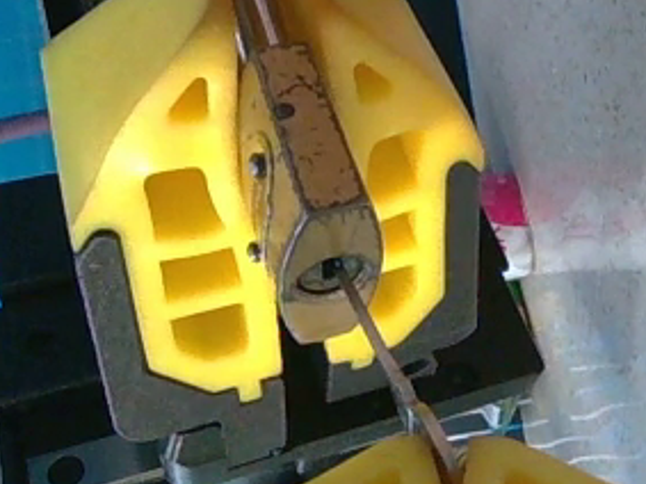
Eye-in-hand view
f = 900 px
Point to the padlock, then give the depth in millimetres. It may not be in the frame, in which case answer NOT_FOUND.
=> 307,199, 103 mm
